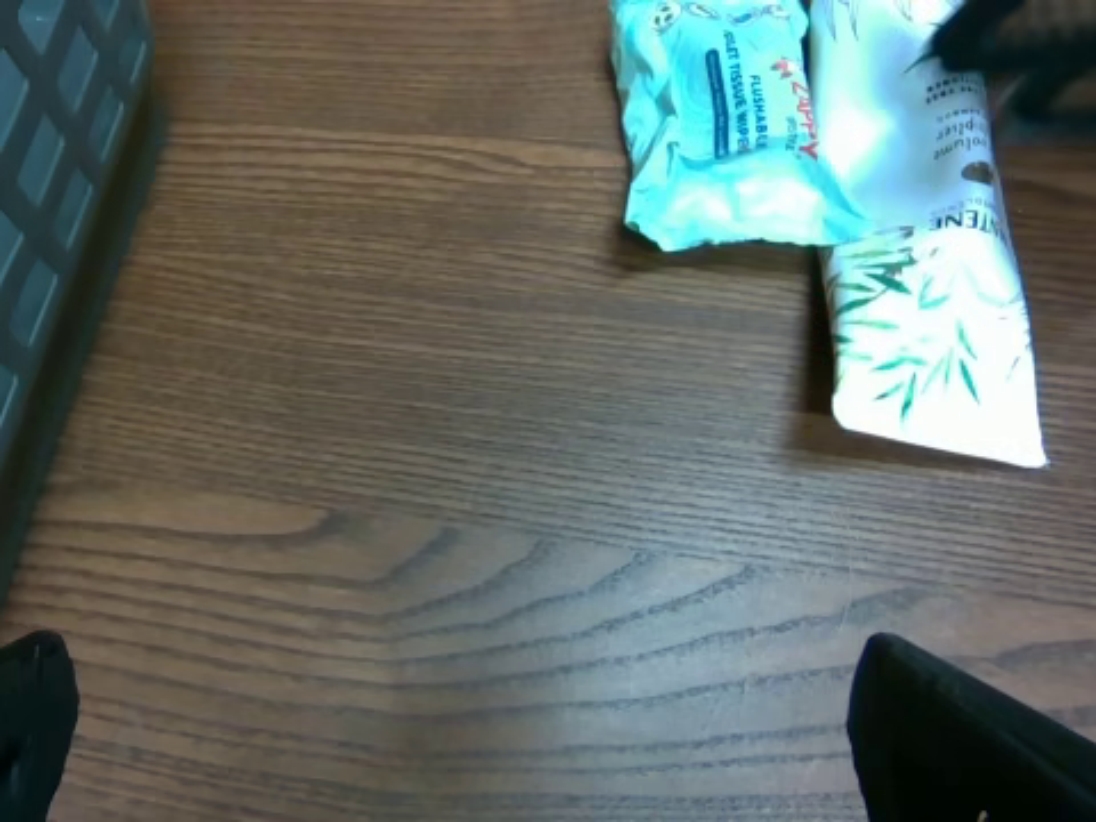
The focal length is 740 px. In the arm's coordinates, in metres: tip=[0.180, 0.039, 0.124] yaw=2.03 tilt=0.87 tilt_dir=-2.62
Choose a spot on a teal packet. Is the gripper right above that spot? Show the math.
Teal packet: pixel (734, 183)
Going straight down, the gripper lands at: (483, 709)
Gap right in the picture ≈ 0.086 m
Gap up in the picture ≈ 0.160 m
Picture right, in the arm's axes = (cos(yaw), sin(yaw)) = (cos(2.03), sin(2.03)) = (-0.443, 0.896)
Picture up, in the arm's axes = (-sin(yaw), cos(yaw)) = (-0.896, -0.443)
Move = gap right · picture right + gap up · picture up = 0.086 · (-0.443, 0.896) + 0.160 · (-0.896, -0.443) = (-0.181, 0.006) m
Goal = tip + move = (0.180, 0.039) + (-0.181, 0.006) = (-0.001, 0.045) m
Distance to move = √((-0.181)² + 0.006²) = 0.181 m
Lined up (within 0.02 m)? 0.181 ≥ 0.02, so no
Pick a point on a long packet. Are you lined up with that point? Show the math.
Long packet: pixel (921, 284)
Going straight down, the gripper lands at: (483, 709)
Gap right in the picture ≈ 0.137 m
Gap up in the picture ≈ 0.120 m
Picture right, in the arm's axes = (cos(yaw), sin(yaw)) = (cos(2.03), sin(2.03)) = (-0.443, 0.896)
Picture up, in the arm's axes = (-sin(yaw), cos(yaw)) = (-0.896, -0.443)
Move = gap right · picture right + gap up · picture up = 0.137 · (-0.443, 0.896) + 0.120 · (-0.896, -0.443) = (-0.168, 0.070) m
Goal = tip + move = (0.180, 0.039) + (-0.168, 0.070) = (0.012, 0.109) m
Distance to move = √((-0.168)² + 0.070²) = 0.182 m
Lined up (within 0.02 m)? 0.182 ≥ 0.02, so no
